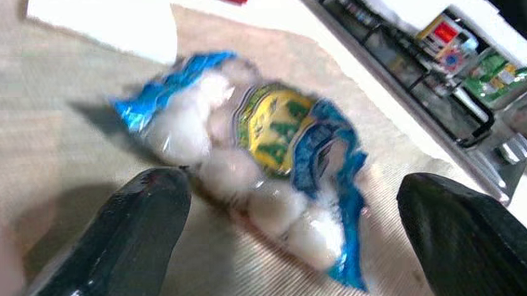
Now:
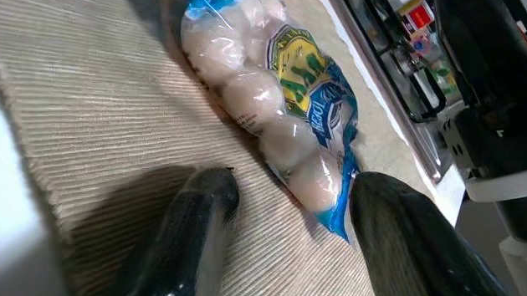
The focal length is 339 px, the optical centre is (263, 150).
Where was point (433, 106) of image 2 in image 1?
[484, 120]
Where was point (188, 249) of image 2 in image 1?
on the gripper
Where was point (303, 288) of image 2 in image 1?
out of view
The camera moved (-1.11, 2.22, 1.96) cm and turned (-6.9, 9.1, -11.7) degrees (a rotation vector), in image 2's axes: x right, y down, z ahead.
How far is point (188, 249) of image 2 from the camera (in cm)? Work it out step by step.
In image 1: it moves with the camera, so can't triangulate
Depth ≈ 6.3 cm
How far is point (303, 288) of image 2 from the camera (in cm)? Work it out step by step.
In image 1: out of view, so can't triangulate
Depth ≈ 12.0 cm
